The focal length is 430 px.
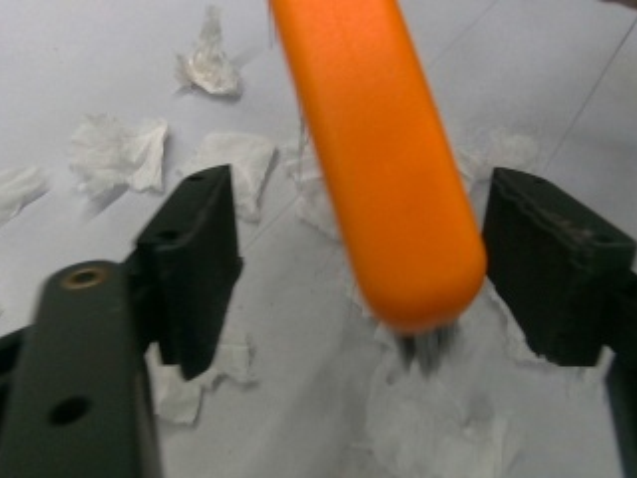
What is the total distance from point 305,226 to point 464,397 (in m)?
0.099

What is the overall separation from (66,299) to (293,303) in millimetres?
115

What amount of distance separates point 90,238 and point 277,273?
88 millimetres

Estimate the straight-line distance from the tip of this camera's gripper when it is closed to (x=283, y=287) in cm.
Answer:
8.6

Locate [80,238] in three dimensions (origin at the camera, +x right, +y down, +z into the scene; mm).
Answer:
(-108, 0, 199)

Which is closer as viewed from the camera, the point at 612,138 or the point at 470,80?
the point at 612,138

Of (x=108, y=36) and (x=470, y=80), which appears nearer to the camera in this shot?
(x=470, y=80)

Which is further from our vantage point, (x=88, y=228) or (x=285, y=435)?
(x=88, y=228)

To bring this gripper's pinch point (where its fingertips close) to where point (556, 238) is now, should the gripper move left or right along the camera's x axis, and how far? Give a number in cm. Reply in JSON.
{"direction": "right", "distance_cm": 3.6}

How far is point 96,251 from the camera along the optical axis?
0.641 feet

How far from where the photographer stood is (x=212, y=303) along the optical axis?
9.1cm

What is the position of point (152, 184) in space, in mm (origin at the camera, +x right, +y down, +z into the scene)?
(-81, -27, 213)

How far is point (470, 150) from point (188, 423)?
0.186 meters

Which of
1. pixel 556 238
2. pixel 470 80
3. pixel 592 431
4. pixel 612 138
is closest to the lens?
pixel 556 238

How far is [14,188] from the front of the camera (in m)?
0.215

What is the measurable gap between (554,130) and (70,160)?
0.256m

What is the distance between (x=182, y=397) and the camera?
16.0 cm

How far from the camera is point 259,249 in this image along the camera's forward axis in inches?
7.72

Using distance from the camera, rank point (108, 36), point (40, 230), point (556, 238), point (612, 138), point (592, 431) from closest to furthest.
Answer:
1. point (556, 238)
2. point (592, 431)
3. point (40, 230)
4. point (612, 138)
5. point (108, 36)

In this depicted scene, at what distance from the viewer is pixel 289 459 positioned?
150 millimetres

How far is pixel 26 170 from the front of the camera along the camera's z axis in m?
0.222

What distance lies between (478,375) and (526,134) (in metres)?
0.144

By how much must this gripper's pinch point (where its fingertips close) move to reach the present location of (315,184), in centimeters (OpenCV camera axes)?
(-1.0, -2.2, 10.5)

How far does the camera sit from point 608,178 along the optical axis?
0.219 m

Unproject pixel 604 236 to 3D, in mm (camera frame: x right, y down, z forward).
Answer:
(52, -1, 76)

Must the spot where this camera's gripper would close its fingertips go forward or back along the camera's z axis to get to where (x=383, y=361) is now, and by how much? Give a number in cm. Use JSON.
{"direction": "forward", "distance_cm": 6.0}

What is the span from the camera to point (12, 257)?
0.635ft
